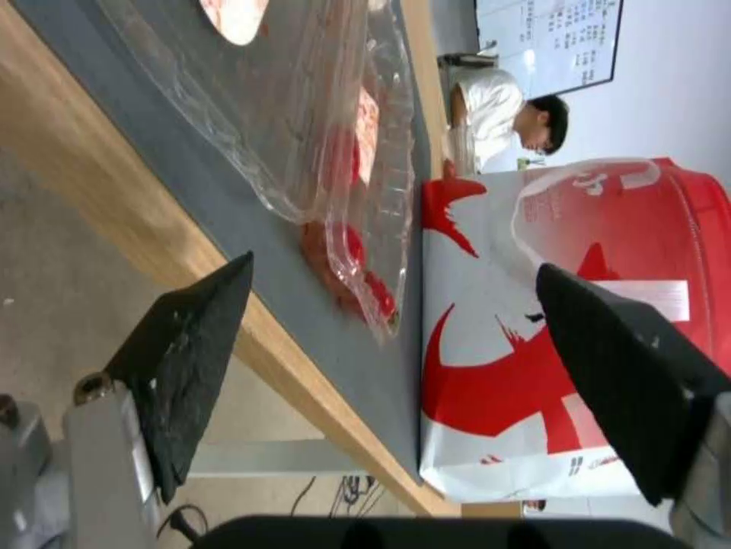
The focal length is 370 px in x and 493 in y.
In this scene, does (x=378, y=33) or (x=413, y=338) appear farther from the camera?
(x=413, y=338)

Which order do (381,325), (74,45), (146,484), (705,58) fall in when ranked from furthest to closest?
(705,58) > (381,325) > (74,45) > (146,484)

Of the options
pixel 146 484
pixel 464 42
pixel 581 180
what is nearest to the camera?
pixel 146 484

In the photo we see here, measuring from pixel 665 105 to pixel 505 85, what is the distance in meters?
1.531

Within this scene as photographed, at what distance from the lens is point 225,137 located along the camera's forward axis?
13.9cm

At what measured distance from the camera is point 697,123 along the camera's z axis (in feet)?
9.159

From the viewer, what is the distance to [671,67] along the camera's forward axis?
2.617 metres

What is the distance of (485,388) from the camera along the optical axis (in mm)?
366

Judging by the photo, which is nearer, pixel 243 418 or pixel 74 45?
pixel 74 45

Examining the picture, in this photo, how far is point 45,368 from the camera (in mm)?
723

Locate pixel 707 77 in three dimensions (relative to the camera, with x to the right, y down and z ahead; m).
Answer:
(2.438, -1.059, 2.600)

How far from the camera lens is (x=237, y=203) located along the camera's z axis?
0.492 feet

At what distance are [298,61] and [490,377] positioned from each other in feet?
0.928

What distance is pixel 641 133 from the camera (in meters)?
2.938

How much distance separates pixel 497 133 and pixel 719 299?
2265 millimetres

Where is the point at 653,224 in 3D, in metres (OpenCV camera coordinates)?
(0.254, -0.034, 0.320)

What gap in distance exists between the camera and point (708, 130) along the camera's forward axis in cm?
279.4

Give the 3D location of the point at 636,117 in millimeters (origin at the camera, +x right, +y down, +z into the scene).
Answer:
(2138, -938, 2872)

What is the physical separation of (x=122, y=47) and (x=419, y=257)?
380mm

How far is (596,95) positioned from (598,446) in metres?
3.211

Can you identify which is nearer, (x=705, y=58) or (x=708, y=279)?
(x=708, y=279)

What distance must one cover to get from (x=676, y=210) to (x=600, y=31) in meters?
3.020

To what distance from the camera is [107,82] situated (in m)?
0.101
